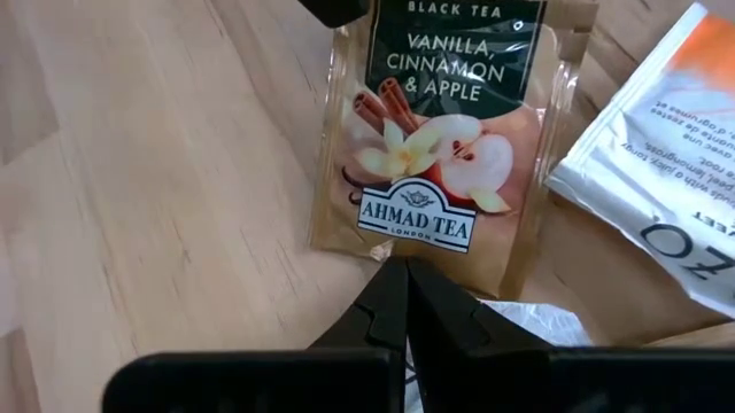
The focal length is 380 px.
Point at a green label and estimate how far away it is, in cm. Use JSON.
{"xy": [453, 46], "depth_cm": 9.4}
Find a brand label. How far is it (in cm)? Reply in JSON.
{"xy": [409, 212], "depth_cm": 10.2}
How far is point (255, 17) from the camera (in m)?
0.139
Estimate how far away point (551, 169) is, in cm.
9.7
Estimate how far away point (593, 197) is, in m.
0.097
